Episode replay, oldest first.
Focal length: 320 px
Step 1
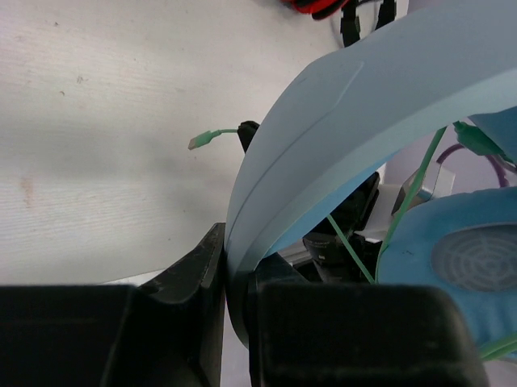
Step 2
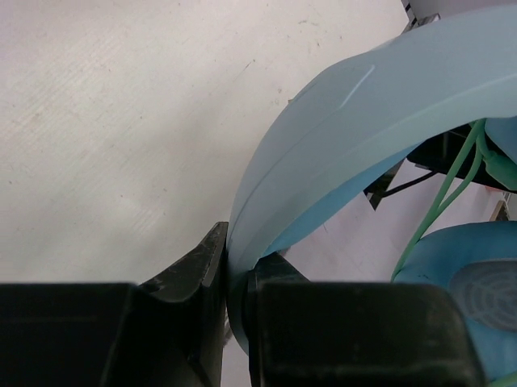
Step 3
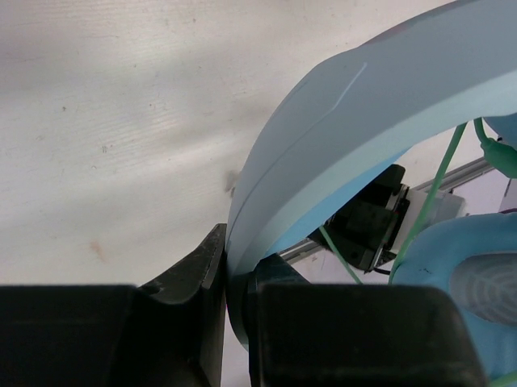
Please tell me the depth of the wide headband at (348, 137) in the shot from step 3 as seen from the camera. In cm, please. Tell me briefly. Approximately 6.9 cm.
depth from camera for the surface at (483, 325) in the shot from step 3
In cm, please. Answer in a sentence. The camera is 16.2 cm from the surface at (483, 325) in the shot from step 3.
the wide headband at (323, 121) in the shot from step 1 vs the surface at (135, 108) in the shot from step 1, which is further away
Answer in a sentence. The more distant is the surface at (135, 108) in the shot from step 1.
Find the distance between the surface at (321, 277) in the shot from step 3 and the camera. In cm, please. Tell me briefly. Roughly 52.6 cm from the viewpoint.
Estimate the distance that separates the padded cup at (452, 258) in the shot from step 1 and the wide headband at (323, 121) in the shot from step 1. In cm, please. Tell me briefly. It comes to 13.7 cm.
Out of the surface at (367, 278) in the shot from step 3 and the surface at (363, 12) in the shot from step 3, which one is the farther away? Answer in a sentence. The surface at (367, 278) in the shot from step 3 is the farther one.
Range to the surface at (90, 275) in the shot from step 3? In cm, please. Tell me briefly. Looks like 33.5 cm.
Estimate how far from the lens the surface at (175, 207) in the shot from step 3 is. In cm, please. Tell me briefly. It's roughly 34.6 cm from the lens.
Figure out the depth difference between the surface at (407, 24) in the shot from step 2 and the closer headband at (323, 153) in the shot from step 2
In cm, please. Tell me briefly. I'd say 49.6 cm.
